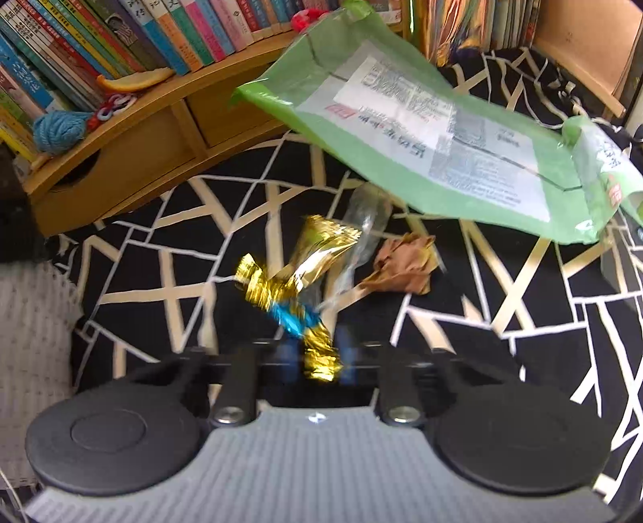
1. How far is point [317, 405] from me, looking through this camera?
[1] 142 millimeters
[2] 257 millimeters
[1]
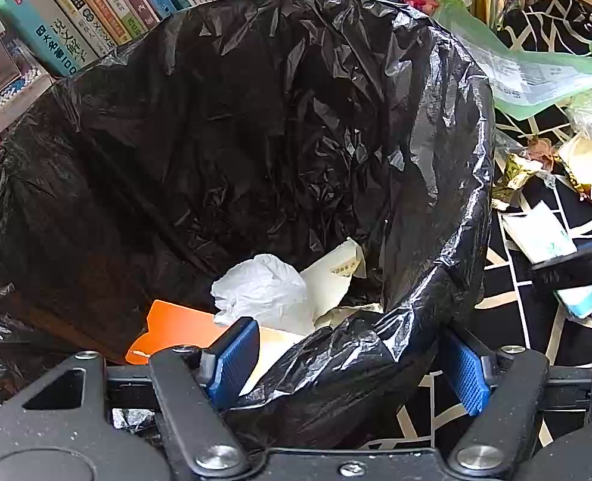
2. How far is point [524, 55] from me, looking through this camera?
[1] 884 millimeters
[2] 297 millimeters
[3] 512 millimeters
[3]
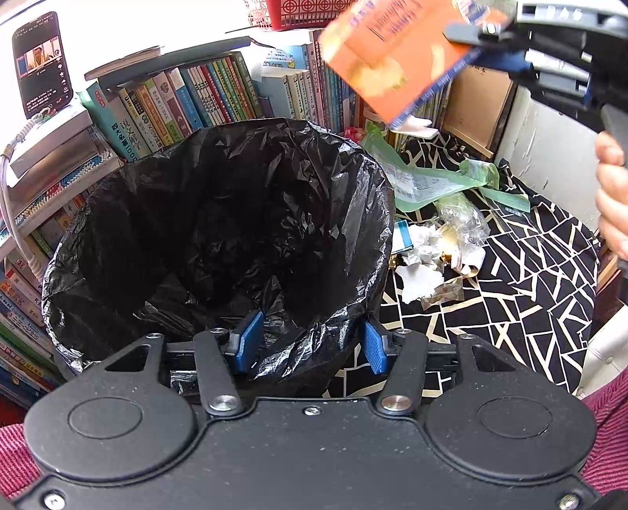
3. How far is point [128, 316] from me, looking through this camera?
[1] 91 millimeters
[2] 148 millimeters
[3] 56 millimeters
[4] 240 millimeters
[4]
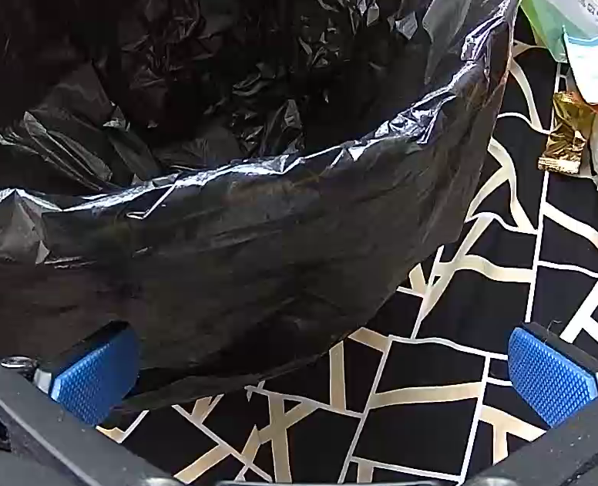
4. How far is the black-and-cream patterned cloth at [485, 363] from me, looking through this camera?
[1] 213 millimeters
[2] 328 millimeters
[2]
